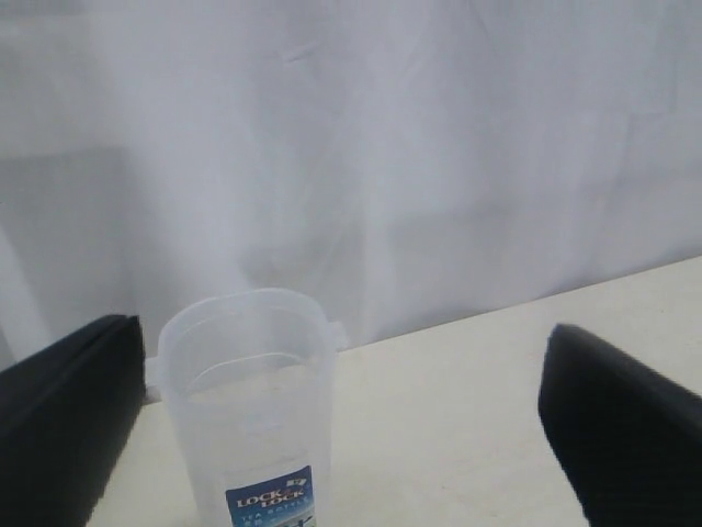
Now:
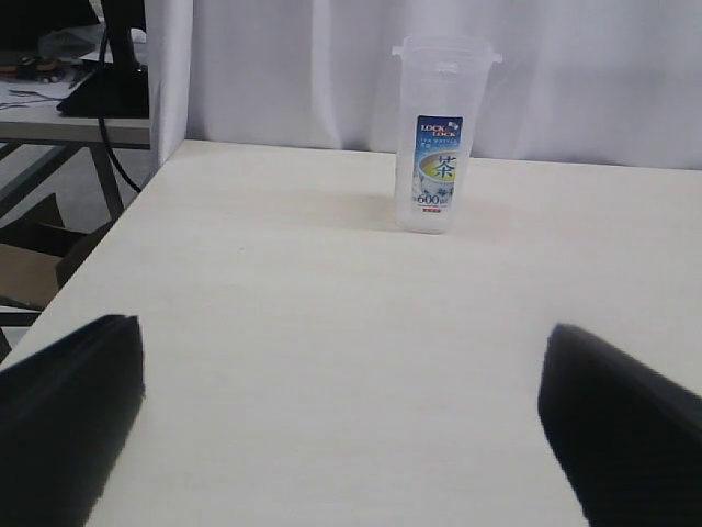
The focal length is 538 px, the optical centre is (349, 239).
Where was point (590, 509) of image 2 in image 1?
on the gripper
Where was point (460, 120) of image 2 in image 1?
[306, 470]
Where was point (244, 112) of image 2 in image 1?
out of view
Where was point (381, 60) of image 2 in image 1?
[132, 283]
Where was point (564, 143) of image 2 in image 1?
[418, 304]
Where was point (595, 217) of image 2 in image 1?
[505, 442]
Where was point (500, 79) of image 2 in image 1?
[321, 257]
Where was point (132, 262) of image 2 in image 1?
out of view
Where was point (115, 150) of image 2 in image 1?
out of view
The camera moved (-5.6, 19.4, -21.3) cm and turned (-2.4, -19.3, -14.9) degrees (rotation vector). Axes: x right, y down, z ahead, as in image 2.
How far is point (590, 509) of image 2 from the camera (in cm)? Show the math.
In image 1: it moves with the camera, so can't triangulate
Depth by eye ≈ 8.6 cm
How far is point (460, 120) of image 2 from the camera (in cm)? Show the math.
In image 1: (306, 470)
Lens distortion: small
With the camera's turn undone = (306, 470) rotated by (2.4, 19.3, 14.9) degrees = (431, 451)
Parallax in y = 451 - 120 = 331 px
Pixels from centre = 451 - 239 = 212 px
Depth = (focal length × move down - pixels from centre × move ahead) / parallax = (538 × 19.4 - 212 × (-21.3)) / 331 = (10437.2 - (-4515.6)) / 331 = 14952.8 / 331 = 45.2 cm
